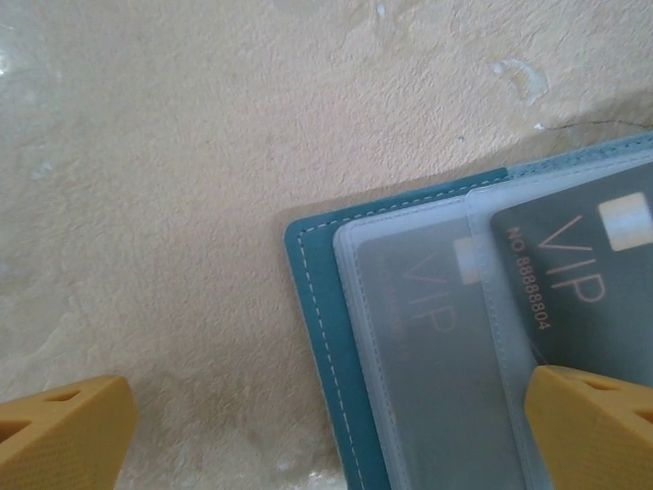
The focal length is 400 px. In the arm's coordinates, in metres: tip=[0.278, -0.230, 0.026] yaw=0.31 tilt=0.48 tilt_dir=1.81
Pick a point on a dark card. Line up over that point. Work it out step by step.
Dark card: at (574, 245)
Where the gripper would land: (325, 381)
Gap right in the image ≈ 0.057 m
Gap up in the image ≈ 0.033 m
Image right, in the arm's axes = (cos(yaw), sin(yaw)) = (cos(0.31), sin(0.31)) = (0.952, 0.305)
Image up, in the arm's axes = (-sin(yaw), cos(yaw)) = (-0.305, 0.952)
Move = gap right × image right + gap up × image up = 0.057 × (0.952, 0.305) + 0.033 × (-0.305, 0.952) = (0.044, 0.049) m
Goal = tip + move = (0.278, -0.230) + (0.044, 0.049) = (0.322, -0.181) m
Length of the move = √(0.044² + 0.049²) = 0.066 m
Already lined up (within 0.02 m)? 0.066 ≥ 0.02, so no
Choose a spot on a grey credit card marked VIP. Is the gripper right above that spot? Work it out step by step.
Grey credit card marked VIP: at (420, 285)
Where the gripper would land: (325, 381)
Gap right in the image ≈ 0.022 m
Gap up in the image ≈ 0.024 m
Image right, in the arm's axes = (cos(yaw), sin(yaw)) = (cos(0.31), sin(0.31)) = (0.952, 0.305)
Image up, in the arm's axes = (-sin(yaw), cos(yaw)) = (-0.305, 0.952)
Move = gap right × image right + gap up × image up = 0.022 × (0.952, 0.305) + 0.024 × (-0.305, 0.952) = (0.014, 0.030) m
Goal = tip + move = (0.278, -0.230) + (0.014, 0.030) = (0.292, -0.200) m
Length of the move = √(0.014² + 0.030²) = 0.033 m
Lined up (within 0.02 m)? 0.033 ≥ 0.02, so no
